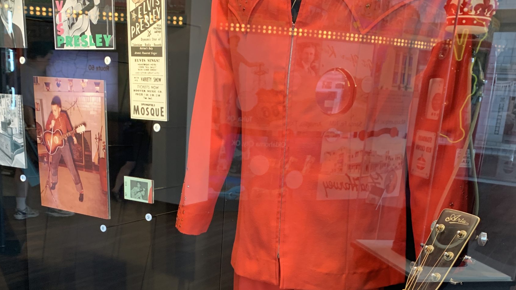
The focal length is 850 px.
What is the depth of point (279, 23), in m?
1.697
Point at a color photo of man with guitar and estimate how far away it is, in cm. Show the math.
Position in the image: (72, 145)
Edge pixels: (66, 78), (78, 212)
Size in the image = √((78 - 66)² + (212 - 78)²) = 135 px
Real size ≈ 35.4 cm
Distance = focal length × real size / size in the image = 850 × 35.4 / 135 = 222.9 cm
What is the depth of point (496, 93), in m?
1.520
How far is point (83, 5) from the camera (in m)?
2.090
